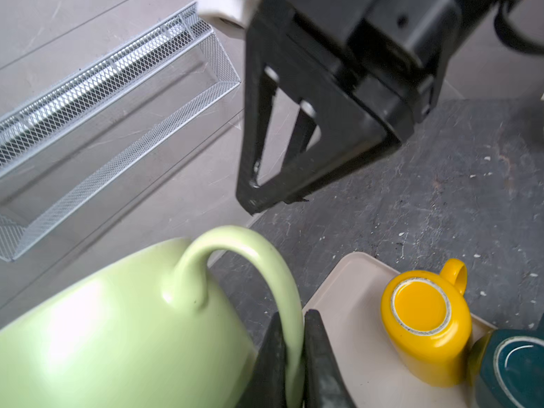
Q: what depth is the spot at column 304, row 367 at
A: ~75 mm
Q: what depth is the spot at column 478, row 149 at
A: ~400 mm
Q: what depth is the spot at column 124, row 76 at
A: ~440 mm
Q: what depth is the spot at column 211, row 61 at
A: ~483 mm
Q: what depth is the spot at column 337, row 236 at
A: ~454 mm
